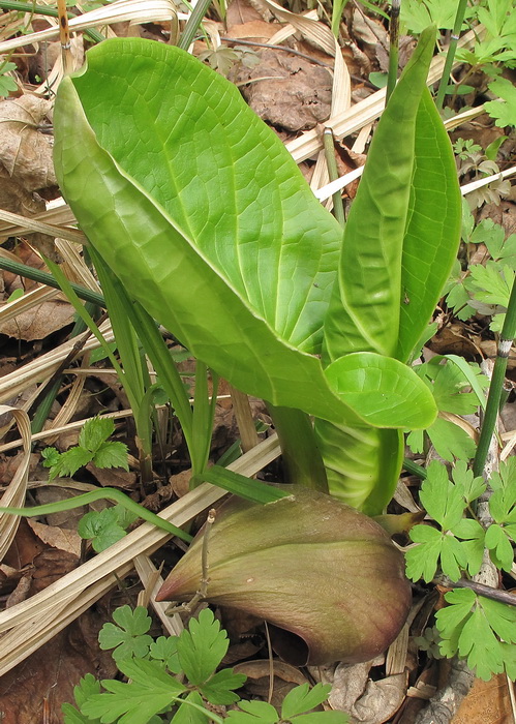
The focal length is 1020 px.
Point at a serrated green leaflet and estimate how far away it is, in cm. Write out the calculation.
Position in the image: (127, 633)
Edges: (113, 657), (145, 608)
Span in the image = √((145 - 113)² + (657 - 608)²) = 59 px
Physical span ≈ 2.5 cm
Distance = focal length × physical span / span in the image = 1020 × 2.5 / 59 = 43.2 cm
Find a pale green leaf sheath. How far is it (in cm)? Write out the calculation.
Position in the image: (391, 272)
Edges: (354, 504), (432, 32)
Span in the image = √((432 - 354)² + (504 - 32)²) = 478 px
Physical span ≈ 18.4 cm
Distance = focal length × physical span / span in the image = 1020 × 18.4 / 478 = 39.3 cm
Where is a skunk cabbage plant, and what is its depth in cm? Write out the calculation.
Position in the image: (276, 312)
Edges: (178, 49), (380, 649)
Span in the image = √((380 - 178)² + (649 - 49)²) = 633 px
Physical span ≈ 24.7 cm
Distance = focal length × physical span / span in the image = 1020 × 24.7 / 633 = 39.8 cm
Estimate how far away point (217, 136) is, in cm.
40.5
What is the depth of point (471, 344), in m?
0.591
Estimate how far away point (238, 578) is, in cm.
40.5
